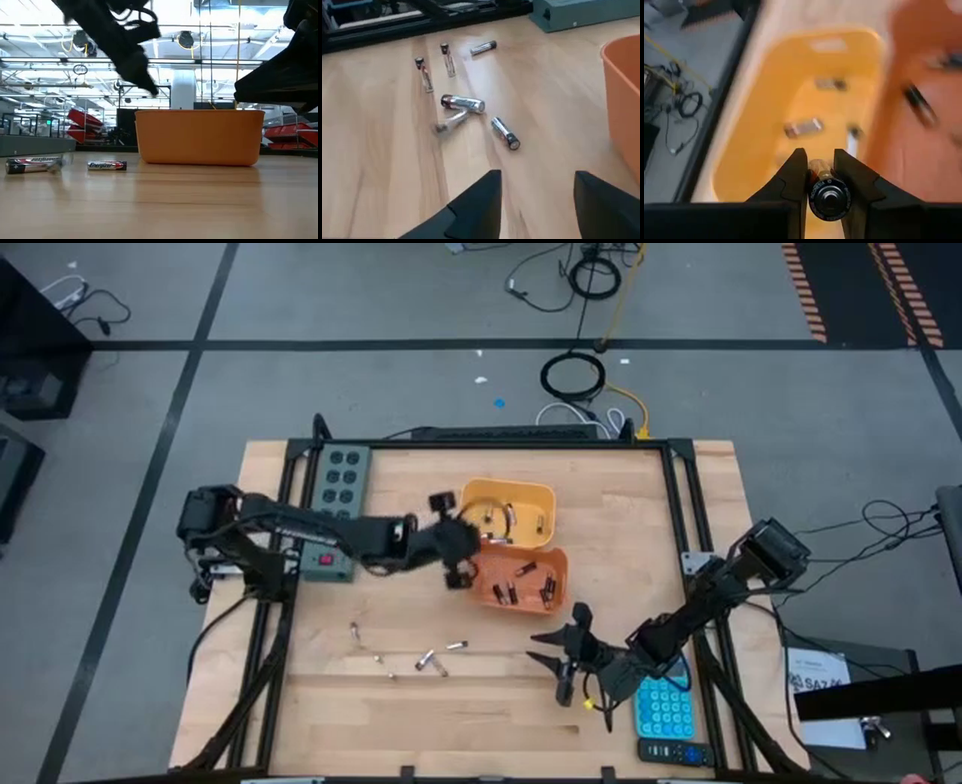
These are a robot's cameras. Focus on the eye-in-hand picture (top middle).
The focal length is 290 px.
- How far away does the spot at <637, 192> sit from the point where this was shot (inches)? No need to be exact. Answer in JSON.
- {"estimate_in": 8}
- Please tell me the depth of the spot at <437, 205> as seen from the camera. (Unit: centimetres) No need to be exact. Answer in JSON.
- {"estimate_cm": 22}
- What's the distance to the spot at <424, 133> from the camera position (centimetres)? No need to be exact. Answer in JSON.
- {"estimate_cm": 30}
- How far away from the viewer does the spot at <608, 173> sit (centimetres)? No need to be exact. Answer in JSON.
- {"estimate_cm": 21}
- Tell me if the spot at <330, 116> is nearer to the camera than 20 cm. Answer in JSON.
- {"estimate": false}
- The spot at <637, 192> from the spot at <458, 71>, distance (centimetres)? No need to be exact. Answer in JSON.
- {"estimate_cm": 28}
